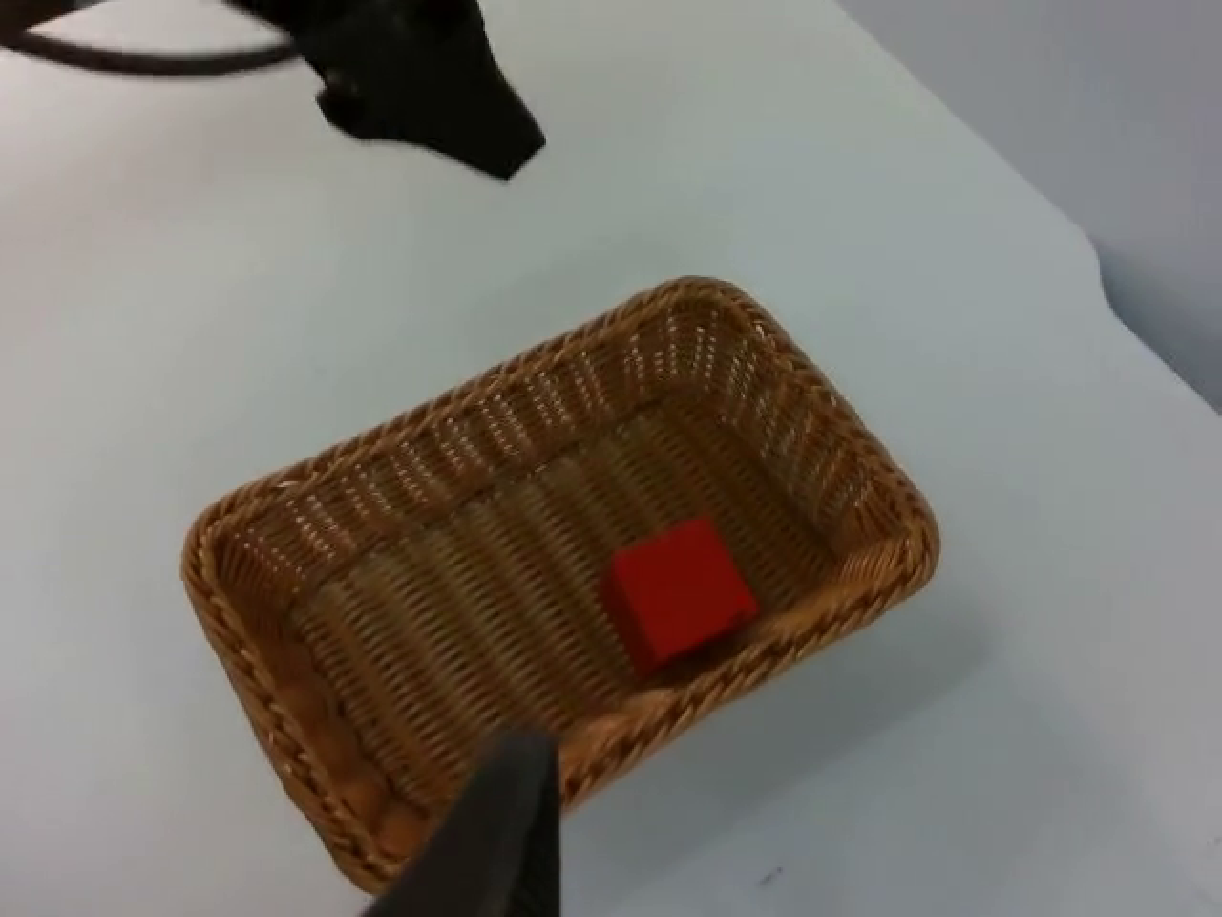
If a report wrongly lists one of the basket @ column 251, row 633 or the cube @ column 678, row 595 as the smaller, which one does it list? the basket
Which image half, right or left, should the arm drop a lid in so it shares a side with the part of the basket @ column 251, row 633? left
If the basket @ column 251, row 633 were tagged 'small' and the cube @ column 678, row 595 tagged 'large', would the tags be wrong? yes
